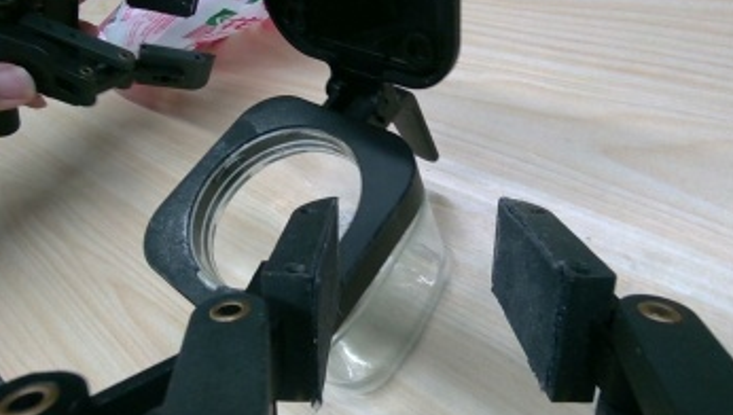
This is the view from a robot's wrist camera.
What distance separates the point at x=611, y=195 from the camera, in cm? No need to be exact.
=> 19 cm
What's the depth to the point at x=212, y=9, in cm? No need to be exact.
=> 31 cm
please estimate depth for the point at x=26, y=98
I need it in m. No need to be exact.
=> 0.22 m
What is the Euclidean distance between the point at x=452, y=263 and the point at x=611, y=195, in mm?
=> 74 mm
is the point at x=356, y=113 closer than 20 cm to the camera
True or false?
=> true
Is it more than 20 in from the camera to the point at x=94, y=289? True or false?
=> false
